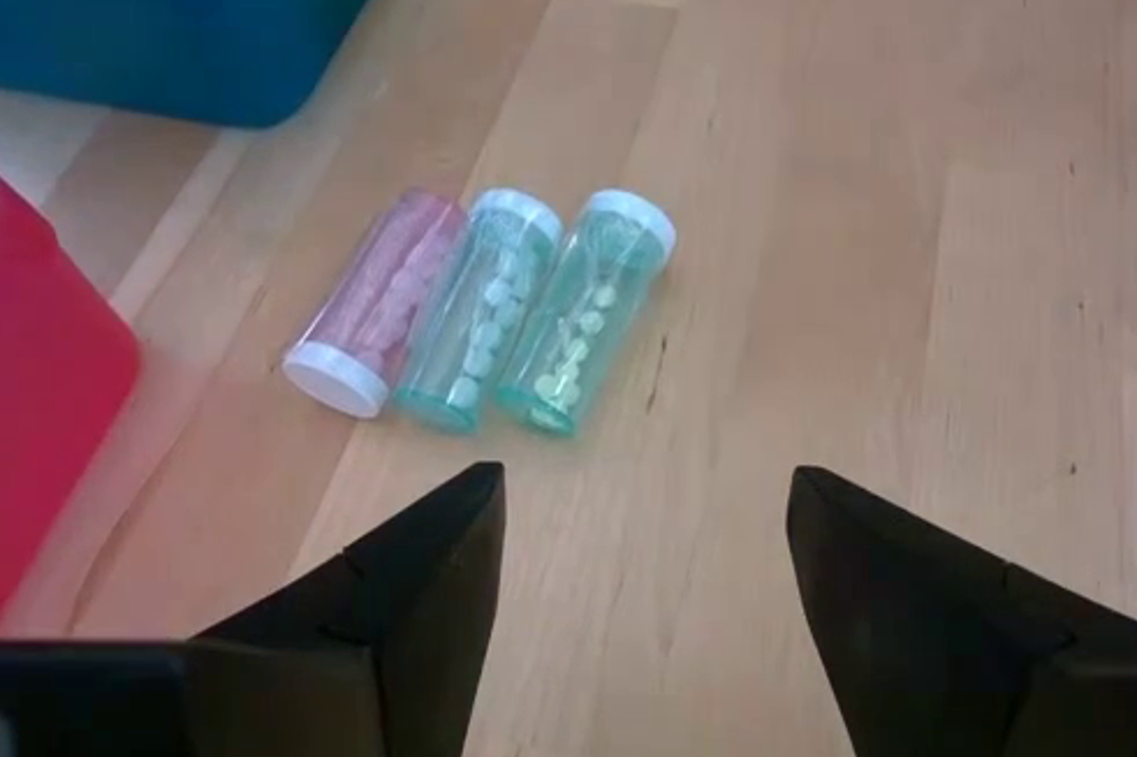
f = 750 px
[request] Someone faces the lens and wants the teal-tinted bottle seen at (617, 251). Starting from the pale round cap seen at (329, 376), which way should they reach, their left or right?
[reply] Left.
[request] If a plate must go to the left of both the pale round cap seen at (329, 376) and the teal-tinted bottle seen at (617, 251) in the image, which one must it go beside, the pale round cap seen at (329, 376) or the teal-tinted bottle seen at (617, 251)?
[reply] The pale round cap.
